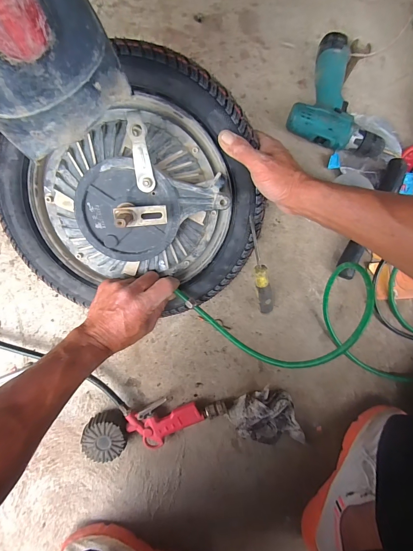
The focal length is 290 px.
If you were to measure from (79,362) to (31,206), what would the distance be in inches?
8.42

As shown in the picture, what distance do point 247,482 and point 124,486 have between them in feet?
0.72

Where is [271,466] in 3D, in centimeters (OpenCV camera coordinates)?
(11.8, 34.5, 52.5)

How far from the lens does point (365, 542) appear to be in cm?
41.4

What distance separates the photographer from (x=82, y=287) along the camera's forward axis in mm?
431

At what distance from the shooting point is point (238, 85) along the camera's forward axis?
571 mm

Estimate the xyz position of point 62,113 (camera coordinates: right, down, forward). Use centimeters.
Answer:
(-10.2, -11.5, 20.7)

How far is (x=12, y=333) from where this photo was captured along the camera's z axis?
48.9 centimetres

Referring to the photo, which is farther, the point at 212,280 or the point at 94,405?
the point at 94,405

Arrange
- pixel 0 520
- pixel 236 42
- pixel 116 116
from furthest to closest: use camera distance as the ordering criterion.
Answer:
pixel 236 42 → pixel 0 520 → pixel 116 116

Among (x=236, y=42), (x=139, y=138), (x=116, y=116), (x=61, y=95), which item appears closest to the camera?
(x=61, y=95)

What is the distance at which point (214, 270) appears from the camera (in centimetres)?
43.6

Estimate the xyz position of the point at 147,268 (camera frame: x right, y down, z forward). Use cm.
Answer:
(-8.5, -1.1, 41.9)

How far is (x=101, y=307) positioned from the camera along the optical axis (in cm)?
38.4

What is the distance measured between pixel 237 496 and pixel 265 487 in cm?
5.3

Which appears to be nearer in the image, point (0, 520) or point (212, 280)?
point (212, 280)

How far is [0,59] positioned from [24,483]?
612mm

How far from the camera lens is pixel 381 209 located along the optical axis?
0.977ft

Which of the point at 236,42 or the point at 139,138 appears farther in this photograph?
the point at 236,42

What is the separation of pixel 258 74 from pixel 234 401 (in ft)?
2.04

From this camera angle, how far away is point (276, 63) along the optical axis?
0.58 metres

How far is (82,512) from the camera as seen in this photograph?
1.659ft

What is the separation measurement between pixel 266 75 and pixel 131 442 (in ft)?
2.40
